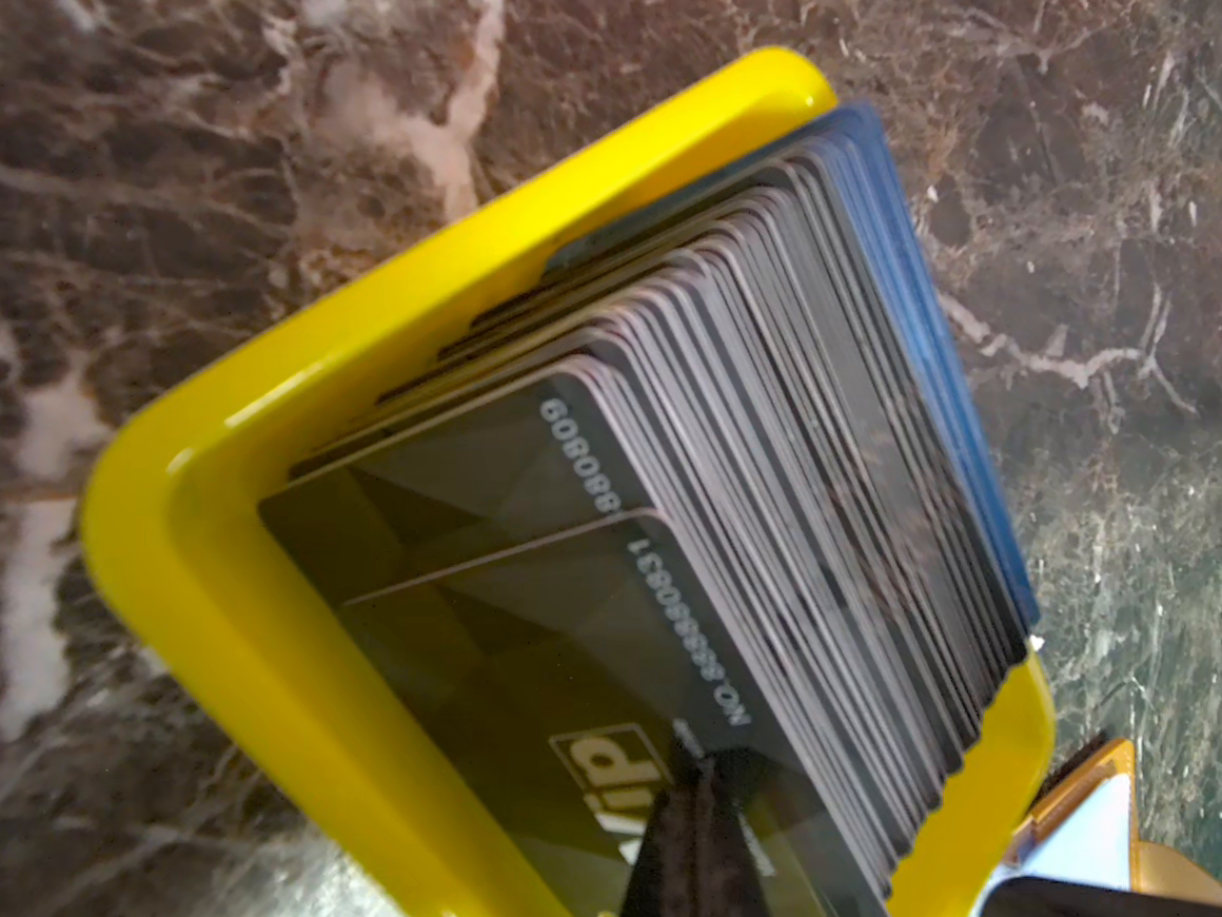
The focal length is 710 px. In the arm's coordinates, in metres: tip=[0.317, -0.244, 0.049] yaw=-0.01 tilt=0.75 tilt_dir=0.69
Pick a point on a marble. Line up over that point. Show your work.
Marble: pixel (109, 67)
Where the gripper would land: (644, 797)
Gap right in the image: about -0.061 m
Gap up in the image: about 0.091 m
Image right, in the arm's axes = (cos(yaw), sin(yaw)) = (cos(-0.01), sin(-0.01)) = (1.000, -0.010)
Image up, in the arm's axes = (-sin(yaw), cos(yaw)) = (0.010, 1.000)
Move = gap right * image right + gap up * image up = -0.061 * (1.000, -0.010) + 0.091 * (0.010, 1.000) = (-0.060, 0.092) m
Target = tip + move = (0.317, -0.244) + (-0.060, 0.092) = (0.257, -0.152) m
Distance to move = sqrt((-0.060)^2 + 0.092^2) = 0.110 m
Already lined up (within 0.02 m)? 0.110 >= 0.02, so no
